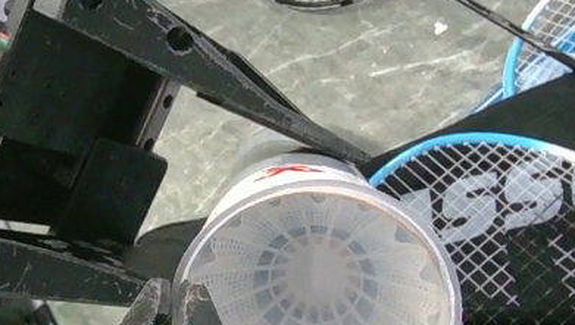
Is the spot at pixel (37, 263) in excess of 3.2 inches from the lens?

yes

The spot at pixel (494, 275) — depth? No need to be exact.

Depth: 17 inches.

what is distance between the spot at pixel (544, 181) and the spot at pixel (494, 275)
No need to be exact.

Estimated: 3 inches.

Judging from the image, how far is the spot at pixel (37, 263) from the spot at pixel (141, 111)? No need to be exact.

It's about 3 inches.

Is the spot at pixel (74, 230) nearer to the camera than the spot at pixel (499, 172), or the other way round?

The spot at pixel (74, 230) is the nearer one.

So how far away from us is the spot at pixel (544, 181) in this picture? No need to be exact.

It's roughly 18 inches from the lens.

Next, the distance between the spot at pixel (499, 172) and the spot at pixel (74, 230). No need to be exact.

It's about 13 inches.

